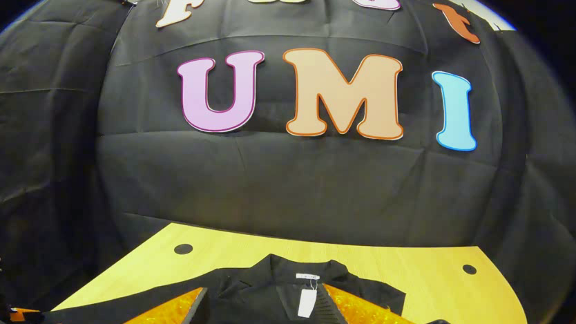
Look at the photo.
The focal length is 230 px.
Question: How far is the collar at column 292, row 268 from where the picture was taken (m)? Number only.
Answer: 0.485

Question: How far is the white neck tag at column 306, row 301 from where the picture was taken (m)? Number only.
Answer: 0.368

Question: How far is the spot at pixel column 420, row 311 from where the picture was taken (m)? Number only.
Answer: 0.325

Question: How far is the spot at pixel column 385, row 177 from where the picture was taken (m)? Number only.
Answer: 0.652

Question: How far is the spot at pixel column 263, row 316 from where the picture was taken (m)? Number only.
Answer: 0.308

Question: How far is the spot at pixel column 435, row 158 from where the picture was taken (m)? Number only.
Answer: 0.623

